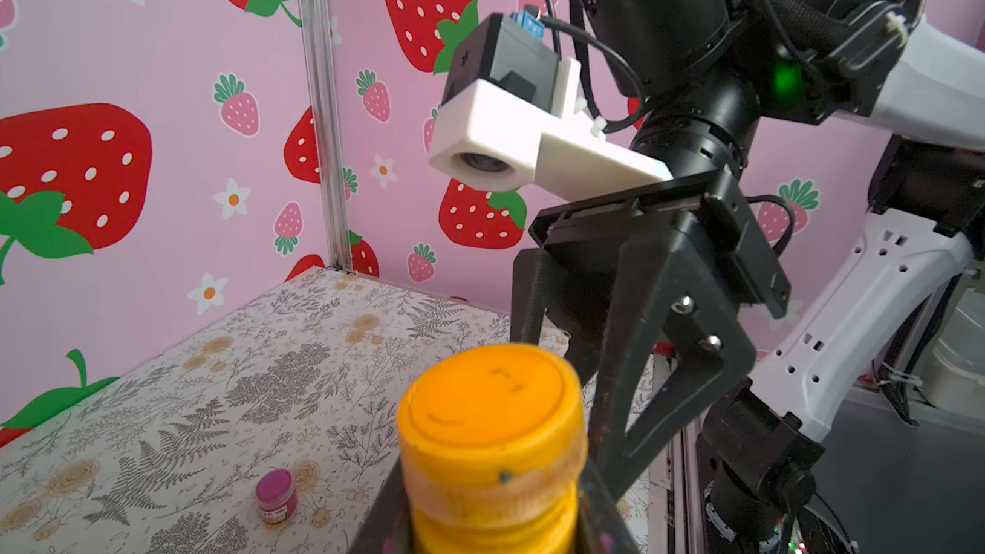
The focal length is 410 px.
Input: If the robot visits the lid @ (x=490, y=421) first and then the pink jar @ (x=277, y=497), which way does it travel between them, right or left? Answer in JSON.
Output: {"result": "left"}
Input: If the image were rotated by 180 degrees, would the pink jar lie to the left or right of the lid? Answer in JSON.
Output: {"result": "right"}
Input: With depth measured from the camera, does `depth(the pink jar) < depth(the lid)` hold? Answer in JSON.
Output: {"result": "no"}
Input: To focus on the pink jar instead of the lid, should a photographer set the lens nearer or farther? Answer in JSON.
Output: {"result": "farther"}
